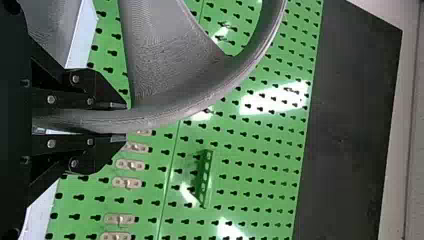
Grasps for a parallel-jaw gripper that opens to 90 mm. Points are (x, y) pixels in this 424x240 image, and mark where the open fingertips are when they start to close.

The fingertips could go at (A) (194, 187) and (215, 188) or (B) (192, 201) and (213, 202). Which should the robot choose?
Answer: A

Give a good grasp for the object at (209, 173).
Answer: [[197, 170], [217, 175]]

